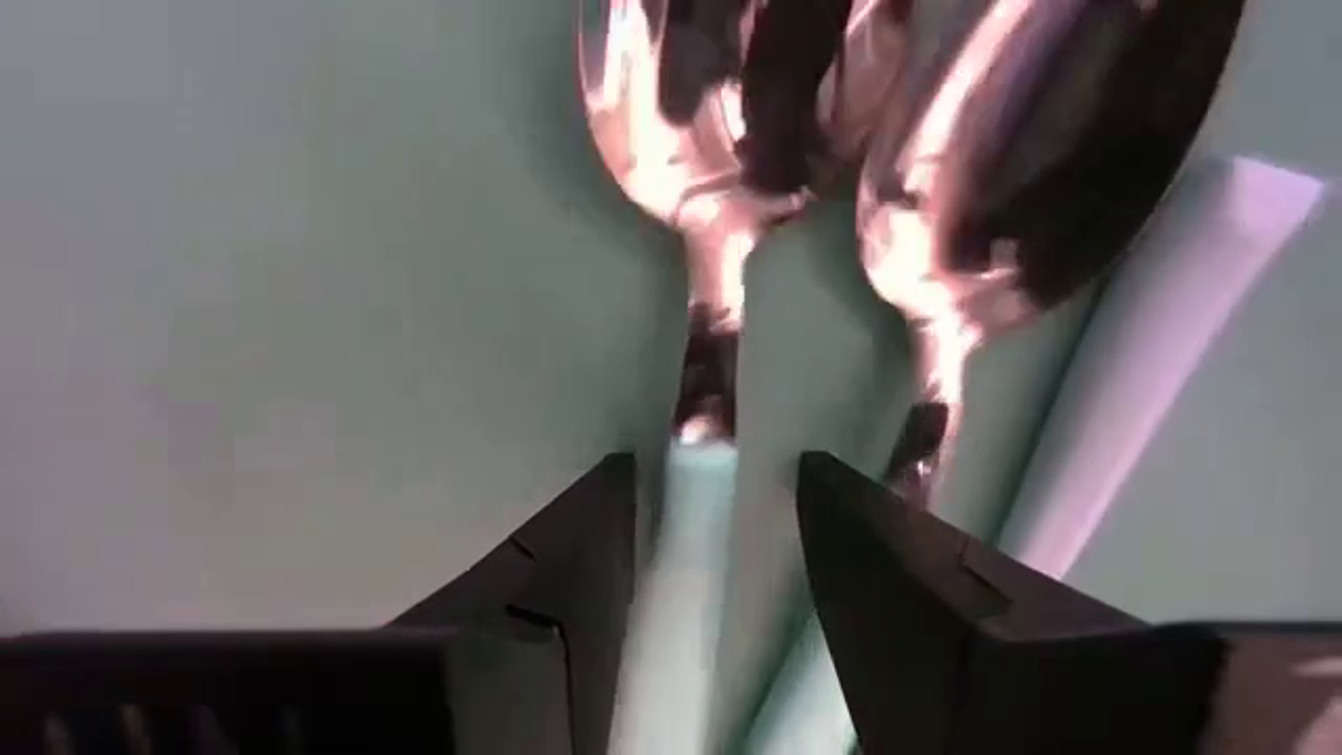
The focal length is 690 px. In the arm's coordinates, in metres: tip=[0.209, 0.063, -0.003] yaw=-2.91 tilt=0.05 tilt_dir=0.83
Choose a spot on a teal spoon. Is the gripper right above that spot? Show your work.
Teal spoon: pixel (703, 231)
Going straight down, the gripper lands at: (734, 487)
Error right in the image ≈ -0.007 m
Error up in the image ≈ 0.042 m
Image right, in the arm's axes = (cos(yaw), sin(yaw)) = (cos(-2.91), sin(-2.91)) = (-0.973, -0.230)
Image up, in the arm's axes = (-sin(yaw), cos(yaw)) = (0.230, -0.973)
Move = error right × image right + error up × image up = -0.007 × (-0.973, -0.230) + 0.042 × (0.230, -0.973) = (0.016, -0.039) m
Goal = tip + move = (0.209, 0.063) + (0.016, -0.039) = (0.225, 0.024) m
Distance to move = √(0.016² + (-0.039)²) = 0.042 m
Lined up (within 0.02 m)? 0.042 ≥ 0.02, so no
